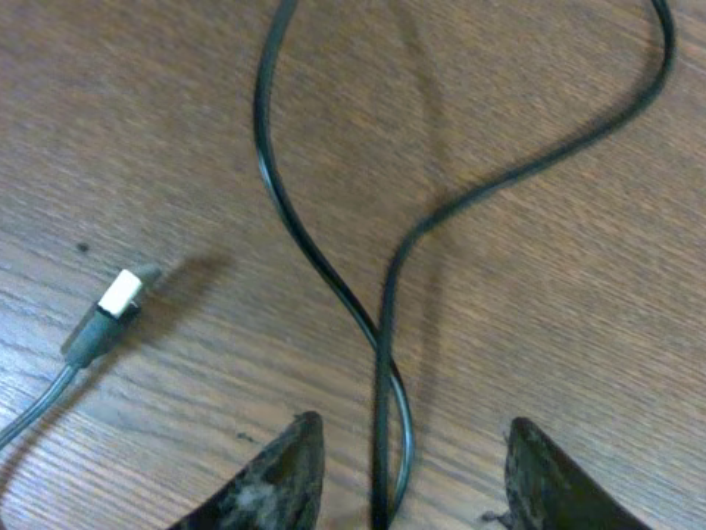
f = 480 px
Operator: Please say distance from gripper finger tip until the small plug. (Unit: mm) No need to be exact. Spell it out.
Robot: Ninety-one millimetres.
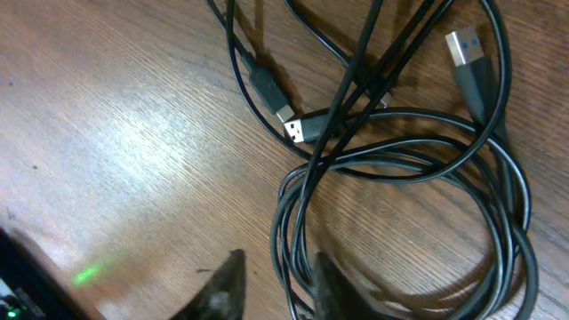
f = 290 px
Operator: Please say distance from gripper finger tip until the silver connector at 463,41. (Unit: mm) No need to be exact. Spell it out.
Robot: One hundred nine millimetres.
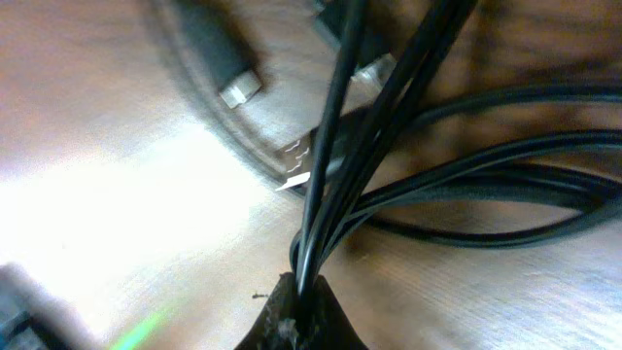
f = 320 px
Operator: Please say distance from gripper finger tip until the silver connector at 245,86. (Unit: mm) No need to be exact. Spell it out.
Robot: Sixty-six millimetres.
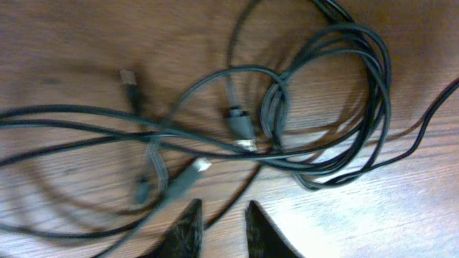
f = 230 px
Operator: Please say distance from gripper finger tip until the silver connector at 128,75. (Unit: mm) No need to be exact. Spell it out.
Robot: Ninety-three millimetres.
